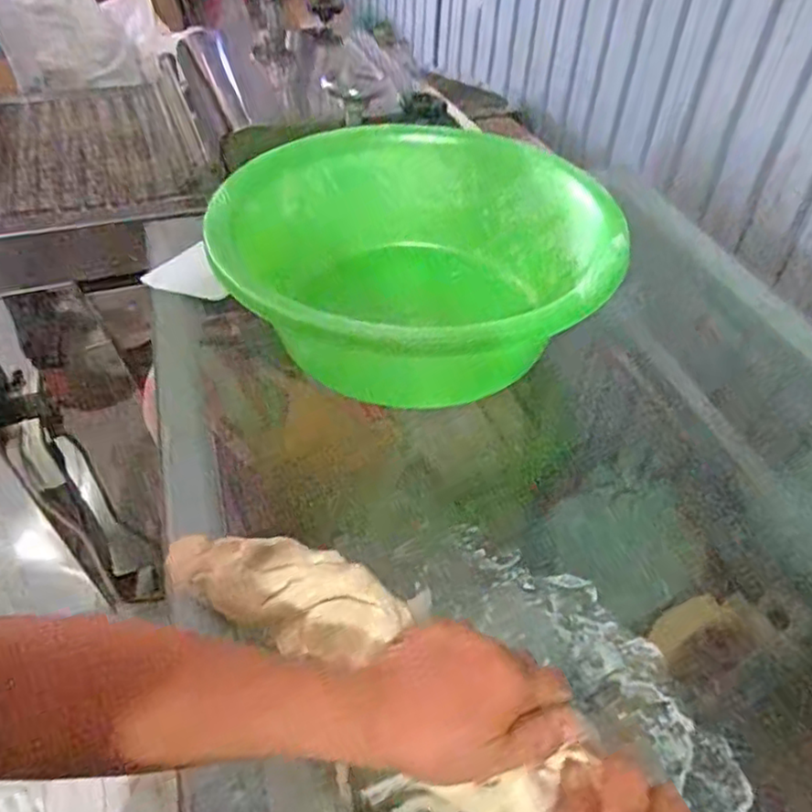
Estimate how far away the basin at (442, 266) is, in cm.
67.1
